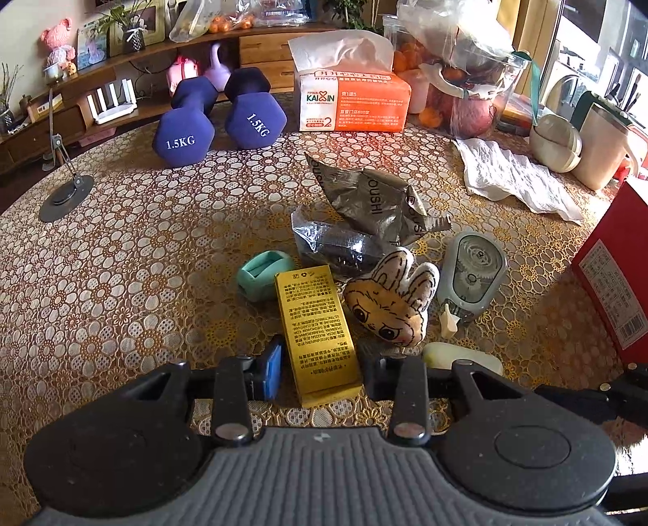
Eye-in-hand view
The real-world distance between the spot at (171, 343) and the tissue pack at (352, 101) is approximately 300 millimeters.
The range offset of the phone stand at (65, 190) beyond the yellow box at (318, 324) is 119 millimeters.
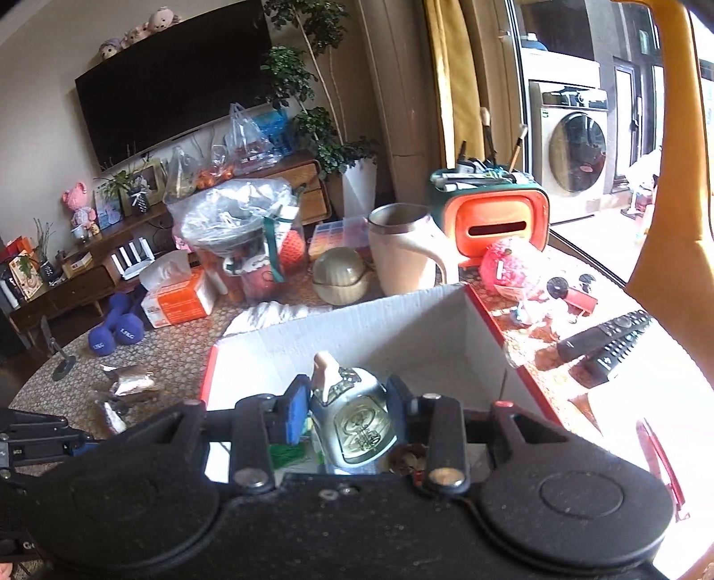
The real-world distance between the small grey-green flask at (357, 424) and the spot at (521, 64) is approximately 1597 millimeters.
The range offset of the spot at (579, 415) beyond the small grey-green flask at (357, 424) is 152 millimeters.
